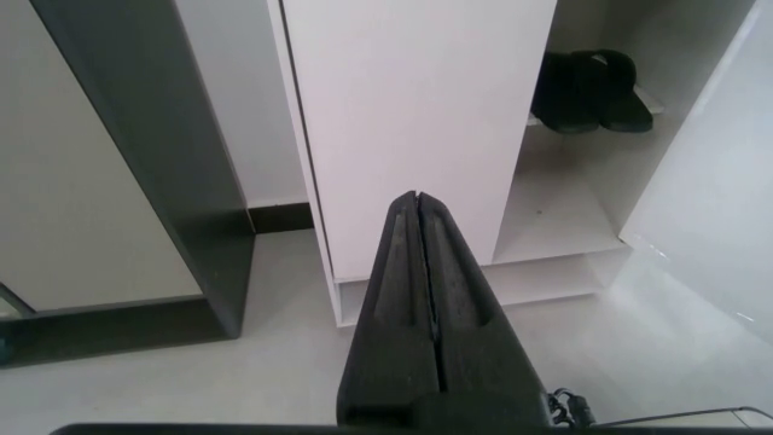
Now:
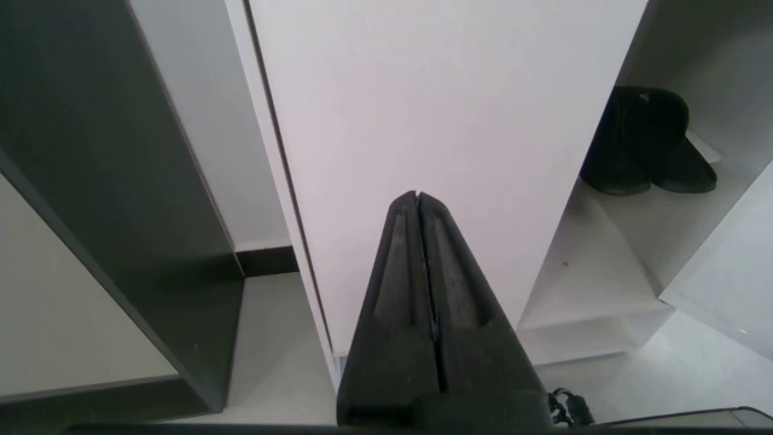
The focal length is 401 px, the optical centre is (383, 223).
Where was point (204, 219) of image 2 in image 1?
[222, 173]
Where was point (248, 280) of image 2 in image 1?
[258, 237]
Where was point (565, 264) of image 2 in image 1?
[539, 212]
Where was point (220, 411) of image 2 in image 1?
[235, 338]
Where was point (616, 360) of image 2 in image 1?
[587, 302]
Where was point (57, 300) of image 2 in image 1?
[111, 214]
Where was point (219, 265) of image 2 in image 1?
[233, 219]
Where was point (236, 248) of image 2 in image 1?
[248, 205]
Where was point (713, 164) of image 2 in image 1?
[655, 114]
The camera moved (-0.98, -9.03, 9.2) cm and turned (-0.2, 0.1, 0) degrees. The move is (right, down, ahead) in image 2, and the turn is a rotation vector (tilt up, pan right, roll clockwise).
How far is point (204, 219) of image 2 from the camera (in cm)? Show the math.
In image 1: (222, 173)
Lens distortion: small
Corrected for the turn = (222, 173) rotated by (0.2, -0.1, 0) degrees = (221, 172)
Parallax in y = 172 - 219 = -47 px
Pixels from centre = 172 - 223 = -51 px
Depth = (focal length × move down - pixels from centre × move ahead) / parallax = (401 × (-9.03) - (-51) × 9.2) / (-47) = (-3621.03 - (-469.2)) / (-47) = -3151.83 / (-47) = 67.1 cm
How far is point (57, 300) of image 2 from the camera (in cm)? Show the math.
In image 1: (111, 214)
Lens distortion: small
Corrected for the turn = (111, 214) rotated by (0.2, -0.1, 0) degrees = (110, 213)
Parallax in y = 213 - 300 = -87 px
Pixels from centre = 213 - 223 = -10 px
Depth = (focal length × move down - pixels from centre × move ahead) / parallax = (401 × (-9.03) - (-10) × 9.2) / (-87) = (-3621.03 - (-92)) / (-87) = -3529.03 / (-87) = 40.6 cm
